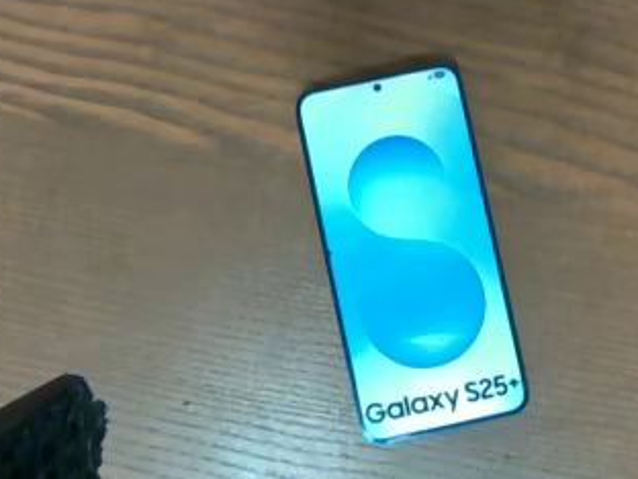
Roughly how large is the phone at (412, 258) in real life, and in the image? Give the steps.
True span ≈ 15.6 cm
Opposite edges: (374, 77), (448, 426)
Span in pixels = √((448 − 374)² + (426 − 77)²) = 357 px
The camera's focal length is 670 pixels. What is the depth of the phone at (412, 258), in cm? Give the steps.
Depth = focal length × true span / span in pixels = 670 × 15.6 / 357 = 29.3 cm
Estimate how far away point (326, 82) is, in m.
0.31
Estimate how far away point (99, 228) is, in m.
0.30
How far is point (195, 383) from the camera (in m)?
0.29
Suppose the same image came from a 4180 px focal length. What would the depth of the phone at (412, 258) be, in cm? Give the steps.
Depth = focal length × true span / span in pixels = 4180 × 15.6 / 357 = 182.7 cm
